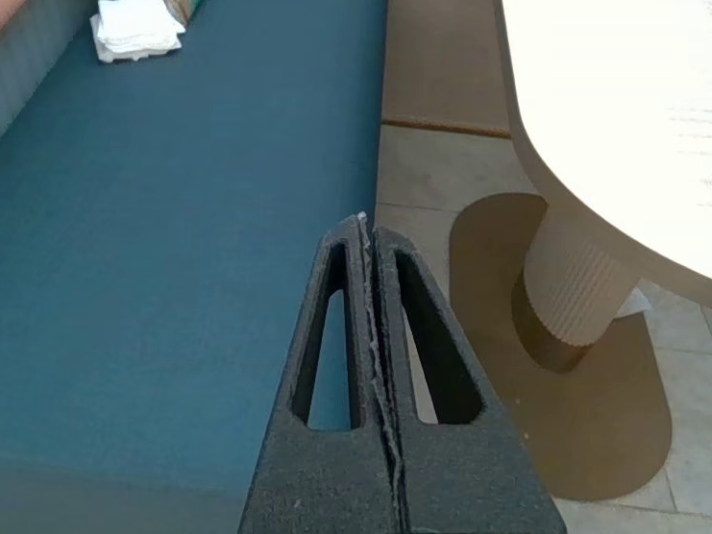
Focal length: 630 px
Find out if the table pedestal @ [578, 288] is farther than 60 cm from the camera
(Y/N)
Y

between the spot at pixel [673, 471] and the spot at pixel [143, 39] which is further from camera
the spot at pixel [673, 471]

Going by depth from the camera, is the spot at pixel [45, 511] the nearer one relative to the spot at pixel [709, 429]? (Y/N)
Y

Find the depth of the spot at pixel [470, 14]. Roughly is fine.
150 cm

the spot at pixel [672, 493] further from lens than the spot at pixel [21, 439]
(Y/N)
Y

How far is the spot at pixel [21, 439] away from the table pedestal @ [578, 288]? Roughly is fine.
78 cm

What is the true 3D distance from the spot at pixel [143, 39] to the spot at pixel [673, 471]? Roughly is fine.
112 cm

